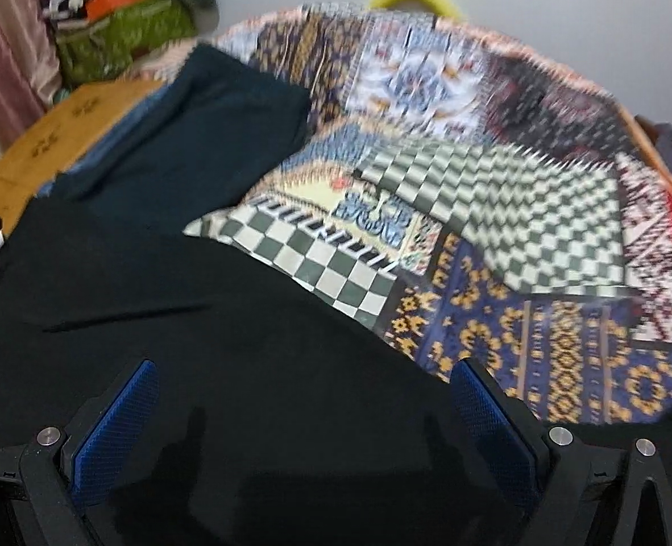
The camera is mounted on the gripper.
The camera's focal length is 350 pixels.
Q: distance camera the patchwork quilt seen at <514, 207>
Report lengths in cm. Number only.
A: 30.6
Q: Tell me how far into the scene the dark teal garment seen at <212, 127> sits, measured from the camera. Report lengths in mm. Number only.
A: 362
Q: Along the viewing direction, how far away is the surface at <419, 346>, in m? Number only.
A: 0.205
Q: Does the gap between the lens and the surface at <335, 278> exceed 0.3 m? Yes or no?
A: No
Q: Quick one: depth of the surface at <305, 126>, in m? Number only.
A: 0.399
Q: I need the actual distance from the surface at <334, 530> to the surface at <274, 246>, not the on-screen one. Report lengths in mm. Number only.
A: 163
